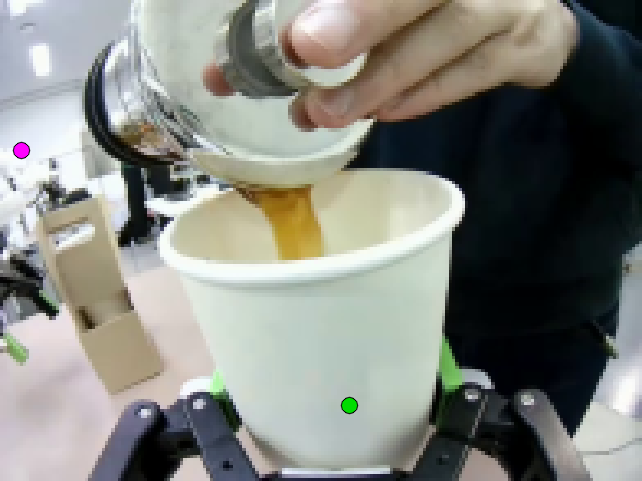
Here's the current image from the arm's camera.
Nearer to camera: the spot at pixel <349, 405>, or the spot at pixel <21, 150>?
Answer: spot at pixel <349, 405>
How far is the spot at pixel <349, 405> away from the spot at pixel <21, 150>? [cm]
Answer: 652.8
